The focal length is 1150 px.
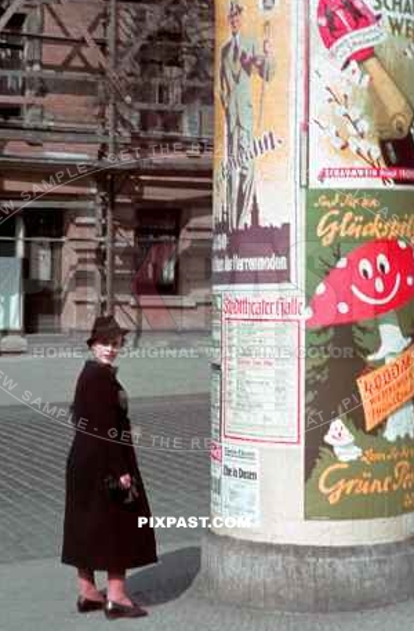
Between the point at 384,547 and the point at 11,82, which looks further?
the point at 11,82

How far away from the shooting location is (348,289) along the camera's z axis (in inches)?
230

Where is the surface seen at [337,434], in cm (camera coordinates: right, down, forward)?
(66, 60, 586)

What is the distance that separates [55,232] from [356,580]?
55.1 feet

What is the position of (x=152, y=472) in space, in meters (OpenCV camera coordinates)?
(-0.48, 1.38, 10.11)

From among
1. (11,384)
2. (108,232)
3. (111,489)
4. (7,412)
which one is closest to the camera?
(111,489)

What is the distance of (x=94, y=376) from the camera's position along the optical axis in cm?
580

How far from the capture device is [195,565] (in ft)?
22.8

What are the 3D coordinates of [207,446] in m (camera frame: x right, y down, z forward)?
(0.01, 1.34, 11.78)

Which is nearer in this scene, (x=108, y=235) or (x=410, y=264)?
(x=410, y=264)

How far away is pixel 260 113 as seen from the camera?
590 centimetres

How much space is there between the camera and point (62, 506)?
28.5 ft

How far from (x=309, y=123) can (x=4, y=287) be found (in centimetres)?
1608

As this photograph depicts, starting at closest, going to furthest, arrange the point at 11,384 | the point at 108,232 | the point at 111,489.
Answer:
the point at 111,489 < the point at 11,384 < the point at 108,232

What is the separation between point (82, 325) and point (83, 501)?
1650cm

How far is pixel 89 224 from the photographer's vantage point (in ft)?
71.7

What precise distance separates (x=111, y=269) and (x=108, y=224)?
33.7 inches

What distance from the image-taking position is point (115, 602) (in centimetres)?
583

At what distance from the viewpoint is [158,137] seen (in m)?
22.2

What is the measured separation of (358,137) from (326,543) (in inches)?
80.8

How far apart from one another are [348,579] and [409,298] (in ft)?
4.81

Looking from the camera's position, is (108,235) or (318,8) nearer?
(318,8)

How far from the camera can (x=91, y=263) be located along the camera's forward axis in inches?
864
